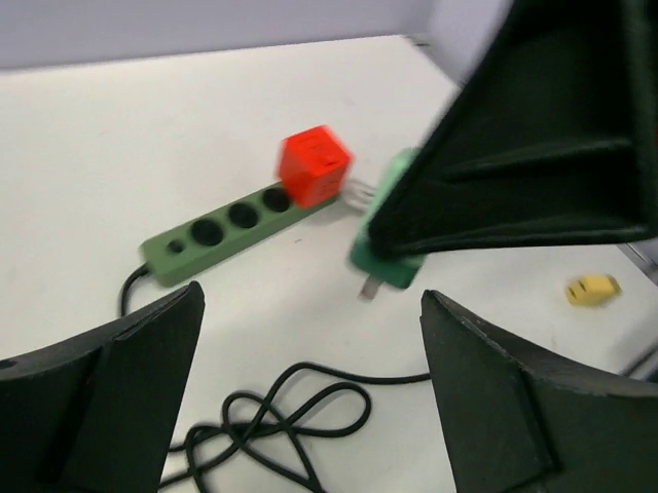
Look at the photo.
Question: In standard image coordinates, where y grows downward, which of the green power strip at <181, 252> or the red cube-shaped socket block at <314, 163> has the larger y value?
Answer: the green power strip

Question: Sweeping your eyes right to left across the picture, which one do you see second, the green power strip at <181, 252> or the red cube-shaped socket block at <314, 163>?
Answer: the green power strip

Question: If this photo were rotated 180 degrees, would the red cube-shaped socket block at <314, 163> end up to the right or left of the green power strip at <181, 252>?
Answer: left

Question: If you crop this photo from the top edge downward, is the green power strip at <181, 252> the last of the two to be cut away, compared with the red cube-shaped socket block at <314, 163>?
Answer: yes

